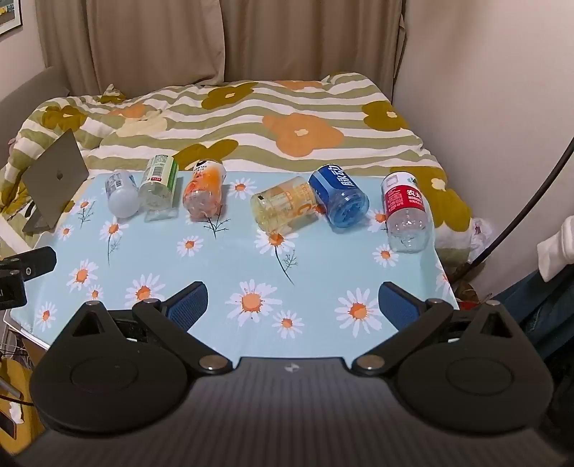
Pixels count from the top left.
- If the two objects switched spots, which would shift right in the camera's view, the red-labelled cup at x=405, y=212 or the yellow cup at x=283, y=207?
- The yellow cup.
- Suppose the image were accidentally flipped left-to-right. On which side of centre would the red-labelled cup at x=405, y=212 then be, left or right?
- Left.
